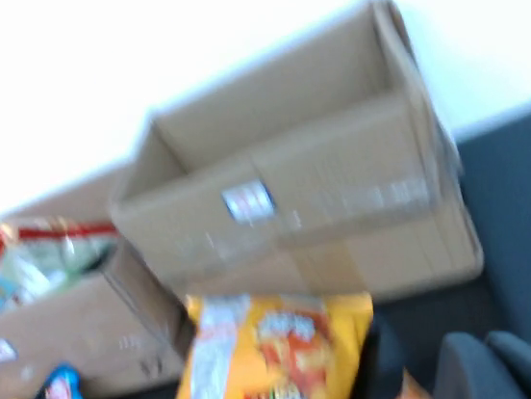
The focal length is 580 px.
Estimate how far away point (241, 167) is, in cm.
47.6
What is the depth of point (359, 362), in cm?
52.3
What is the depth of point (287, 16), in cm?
63.5
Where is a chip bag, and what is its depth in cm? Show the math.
Pixel: (272, 365)
Edges: (187, 366), (358, 366)
Size in the image = 358 - 187 = 171 px
Actual size: about 14.8 cm
Distance = focal length * actual size / size in the image = 580 * 14.8 / 171 = 50.2 cm
